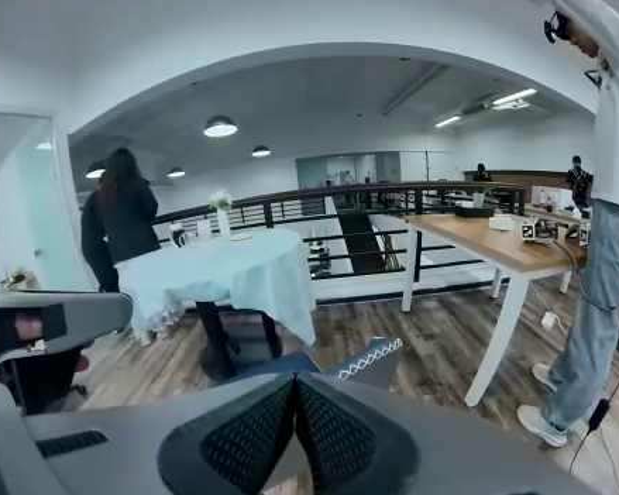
what depth is pixel (145, 196) at
(in meters) Tell me briefly.
It's roughly 1.28 metres from the lens.
How much distance separates the camera from pixel (372, 189) (meters)? Tell me briefly.
1.74 metres.
how far away is pixel (378, 103) from the camera in this shot
(in meters) Tell me briefly.
Estimated at 4.74 metres.
Please report the distance between the lens and pixel (234, 282). (in meters) Tell me briefly.
Depth: 0.70 metres.
Not the pixel distance, the real one: how far is pixel (372, 189) from pixel (378, 103) (meters)? Tell me briefly.
Straight line: 4.49 metres.
Determine whether pixel (447, 392) is located at a distance greater than 2 metres from the camera.
no
What's the camera depth reading for pixel (230, 199) (meters)? Tell me briefly.
About 1.38 metres.
